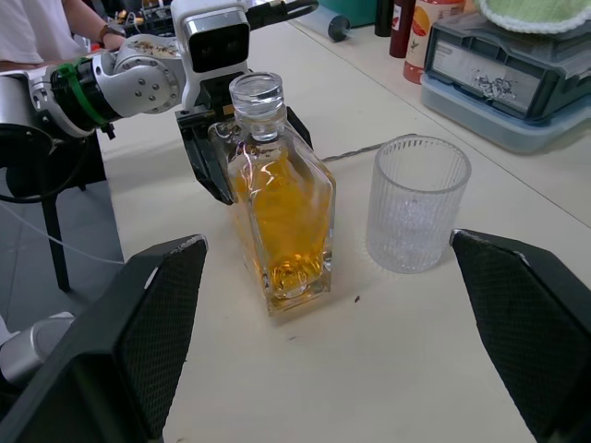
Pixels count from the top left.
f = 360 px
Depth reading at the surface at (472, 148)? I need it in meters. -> approx. 0.425 m
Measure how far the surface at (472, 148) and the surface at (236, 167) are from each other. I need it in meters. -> approx. 0.326 m
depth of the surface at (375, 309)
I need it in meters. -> approx. 0.288 m
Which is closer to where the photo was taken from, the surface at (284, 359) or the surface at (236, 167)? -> the surface at (236, 167)
